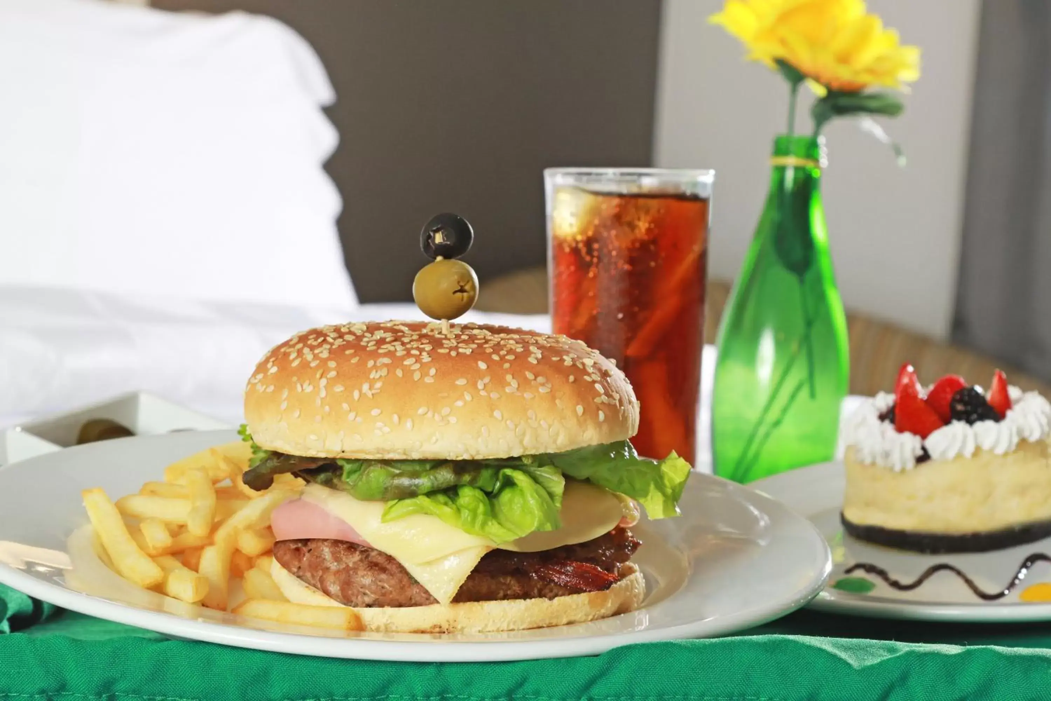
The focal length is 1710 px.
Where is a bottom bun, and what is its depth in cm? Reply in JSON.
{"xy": [481, 611], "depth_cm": 50.4}
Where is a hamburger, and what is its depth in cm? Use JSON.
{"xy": [453, 476], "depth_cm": 50.5}
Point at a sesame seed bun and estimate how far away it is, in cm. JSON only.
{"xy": [434, 394], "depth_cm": 50.0}
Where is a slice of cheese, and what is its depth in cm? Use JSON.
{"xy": [457, 546], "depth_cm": 49.9}
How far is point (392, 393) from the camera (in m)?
0.501
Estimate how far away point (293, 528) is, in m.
0.525
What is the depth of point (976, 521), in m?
0.650
